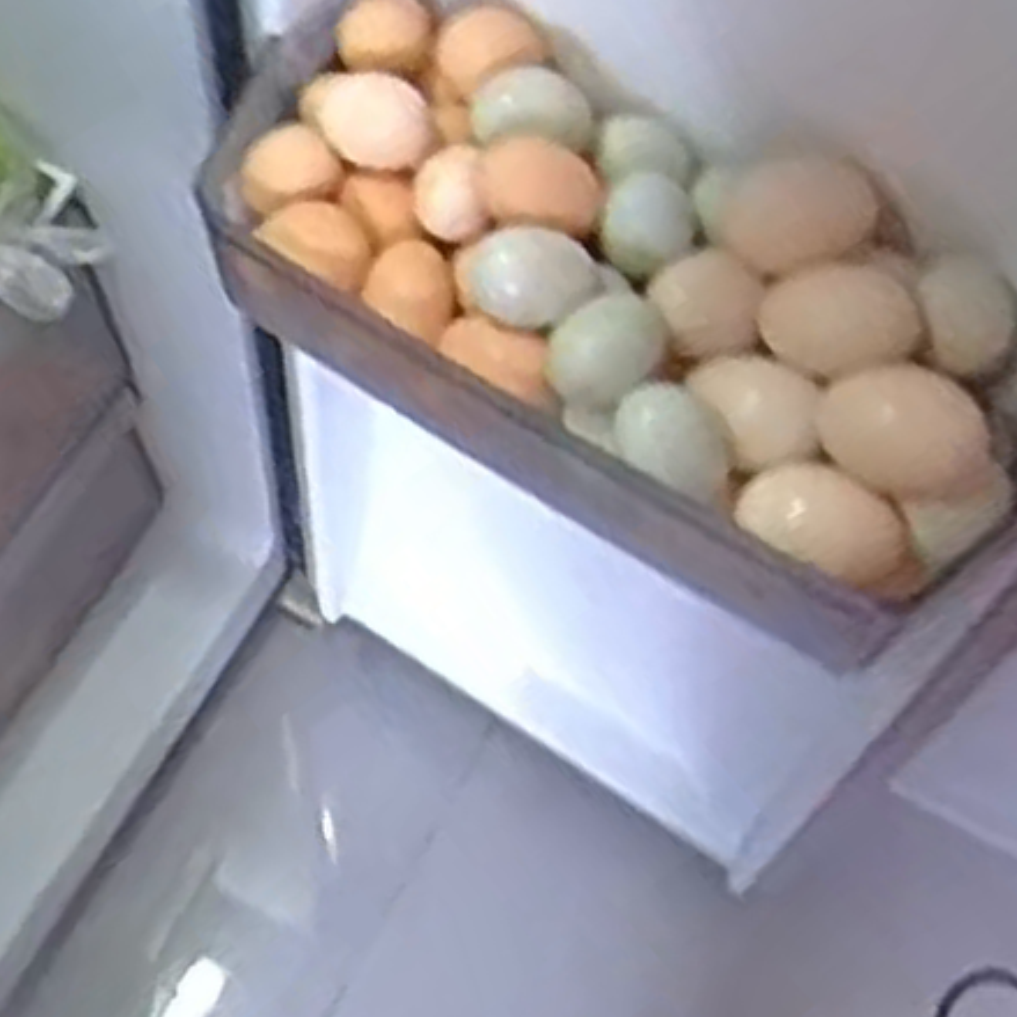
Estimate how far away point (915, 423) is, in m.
0.600
